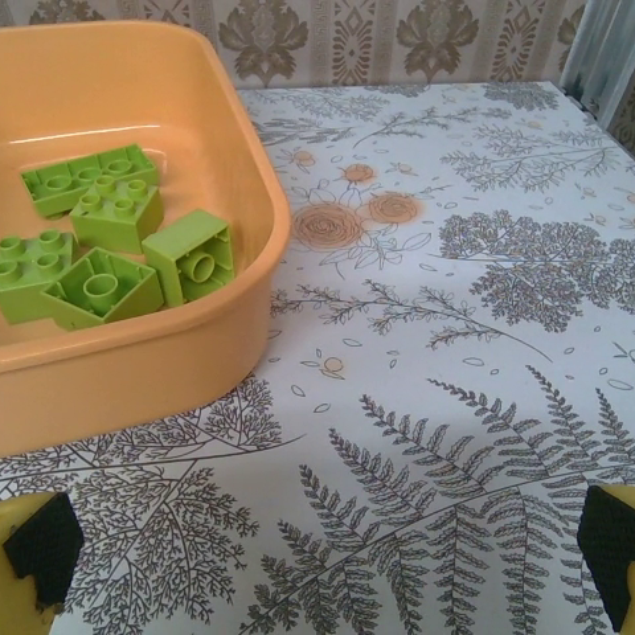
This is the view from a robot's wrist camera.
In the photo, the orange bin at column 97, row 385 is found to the left of the gripper.
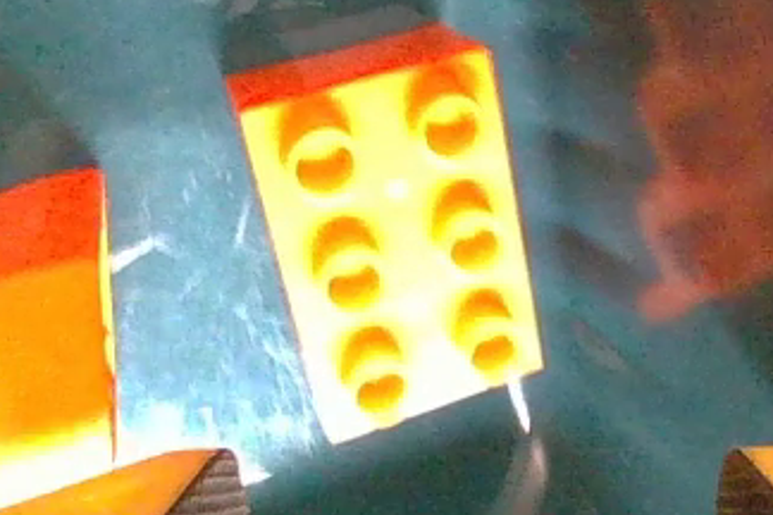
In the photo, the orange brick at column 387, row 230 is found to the left of the gripper.
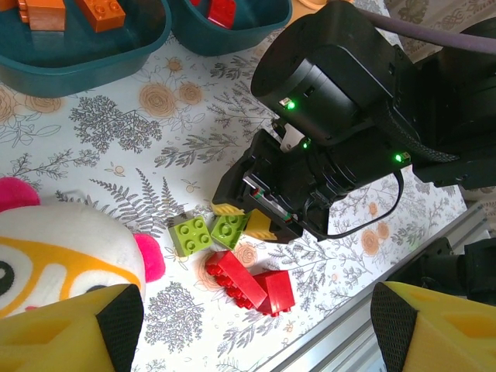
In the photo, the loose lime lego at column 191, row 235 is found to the left of the gripper.
